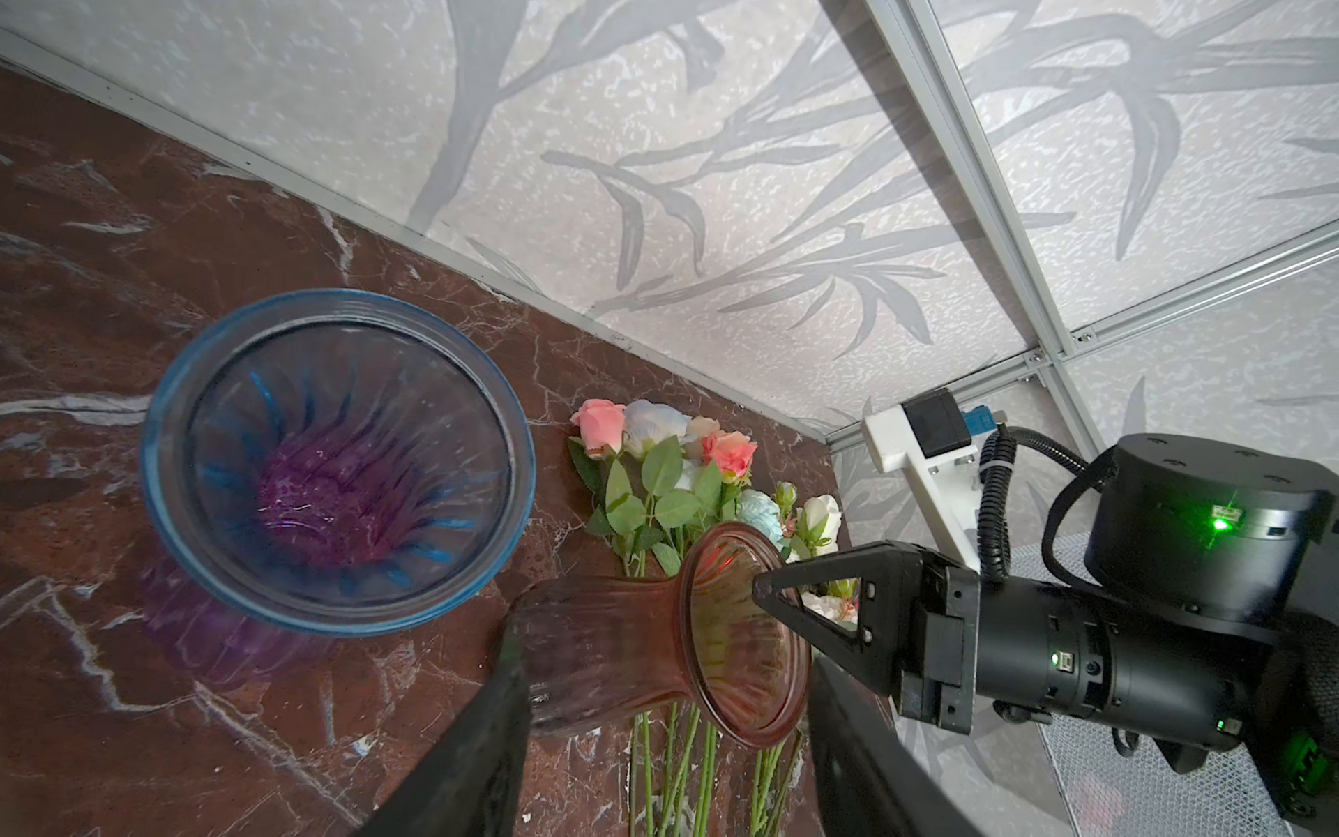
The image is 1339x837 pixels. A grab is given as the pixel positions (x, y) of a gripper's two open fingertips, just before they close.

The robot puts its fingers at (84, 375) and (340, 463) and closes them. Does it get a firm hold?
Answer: Yes

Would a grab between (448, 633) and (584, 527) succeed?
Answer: No

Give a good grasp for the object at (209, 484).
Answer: [[163, 347], [319, 452]]

